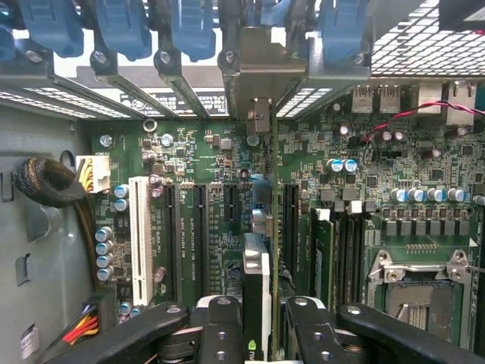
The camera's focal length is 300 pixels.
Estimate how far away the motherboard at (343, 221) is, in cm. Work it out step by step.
True size ~ 27.1 cm
Edges: (96, 203), (480, 232)
Size in pixels = sqrt((480 - 96)**2 + (232 - 203)**2) = 385 px
Depth = focal length * true size / size in pixels = 300 * 27.1 / 385 = 21.1 cm
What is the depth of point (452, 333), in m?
0.216
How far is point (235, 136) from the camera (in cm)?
20.3
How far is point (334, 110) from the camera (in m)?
0.195
